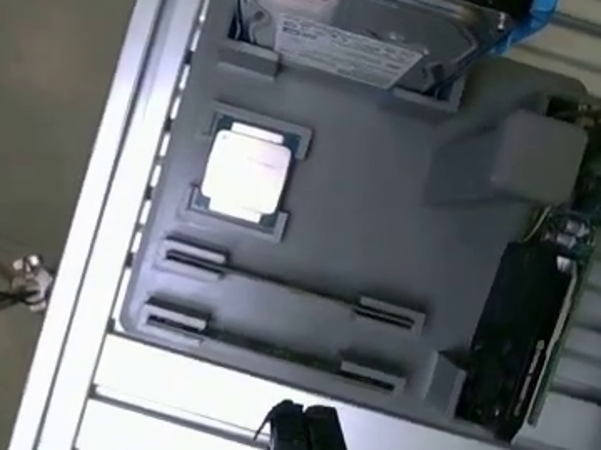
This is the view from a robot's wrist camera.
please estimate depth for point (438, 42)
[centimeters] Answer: 25.4 cm
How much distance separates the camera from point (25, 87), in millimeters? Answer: 1206 mm
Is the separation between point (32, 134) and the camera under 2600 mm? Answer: Yep
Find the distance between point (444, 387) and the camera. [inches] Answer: 13.8 in
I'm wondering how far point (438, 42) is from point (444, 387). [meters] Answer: 0.184 m
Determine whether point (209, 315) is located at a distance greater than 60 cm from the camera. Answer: Nope
